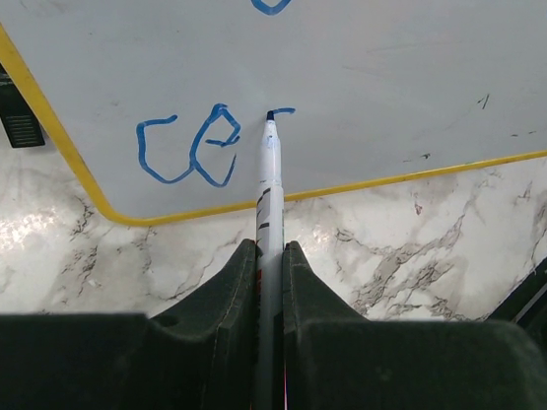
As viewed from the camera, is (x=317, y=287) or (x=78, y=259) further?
(x=78, y=259)

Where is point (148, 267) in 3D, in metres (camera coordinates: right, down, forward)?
(-0.065, 0.032, 0.203)

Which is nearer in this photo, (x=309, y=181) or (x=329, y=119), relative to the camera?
(x=329, y=119)

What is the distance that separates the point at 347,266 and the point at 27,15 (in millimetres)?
207

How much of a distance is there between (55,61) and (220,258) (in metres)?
0.130

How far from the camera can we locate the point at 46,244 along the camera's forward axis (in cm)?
18.5

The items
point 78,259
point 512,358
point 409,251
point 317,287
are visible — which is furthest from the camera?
point 409,251

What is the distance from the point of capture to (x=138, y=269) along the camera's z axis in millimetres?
200

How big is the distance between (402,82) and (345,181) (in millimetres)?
65

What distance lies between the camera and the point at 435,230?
0.937ft

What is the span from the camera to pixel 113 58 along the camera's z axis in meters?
0.120

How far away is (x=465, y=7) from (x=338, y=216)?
14.5cm

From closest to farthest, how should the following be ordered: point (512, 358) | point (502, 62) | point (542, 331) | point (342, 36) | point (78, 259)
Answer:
point (512, 358)
point (342, 36)
point (502, 62)
point (78, 259)
point (542, 331)

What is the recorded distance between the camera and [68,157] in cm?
14.8

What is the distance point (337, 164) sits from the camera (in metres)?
0.192

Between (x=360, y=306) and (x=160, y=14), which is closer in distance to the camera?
(x=160, y=14)

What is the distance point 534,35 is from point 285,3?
10.8cm

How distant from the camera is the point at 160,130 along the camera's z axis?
148 mm

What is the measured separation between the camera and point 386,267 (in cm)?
26.4

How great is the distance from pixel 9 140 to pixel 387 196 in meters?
0.221

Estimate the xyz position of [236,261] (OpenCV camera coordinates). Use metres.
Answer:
(-0.012, 0.018, 0.121)

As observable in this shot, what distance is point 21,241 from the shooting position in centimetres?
18.1

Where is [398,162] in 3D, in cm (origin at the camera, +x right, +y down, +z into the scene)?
(6.7, -2.3, 20.3)
